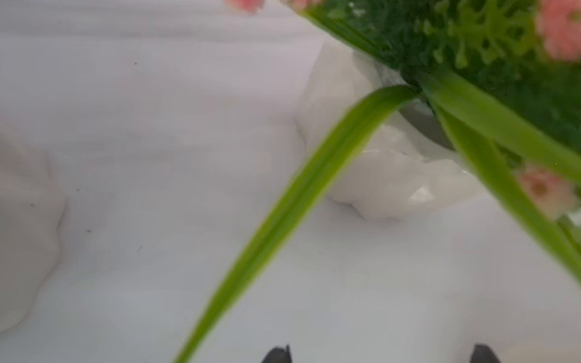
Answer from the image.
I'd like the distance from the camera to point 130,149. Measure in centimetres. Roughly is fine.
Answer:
19cm.
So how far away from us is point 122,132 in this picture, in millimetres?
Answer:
192mm.
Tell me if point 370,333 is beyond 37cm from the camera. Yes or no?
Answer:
No.
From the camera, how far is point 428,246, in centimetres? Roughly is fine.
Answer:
20cm.
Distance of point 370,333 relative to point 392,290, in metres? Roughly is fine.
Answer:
0.02m.
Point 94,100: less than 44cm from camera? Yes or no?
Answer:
Yes.
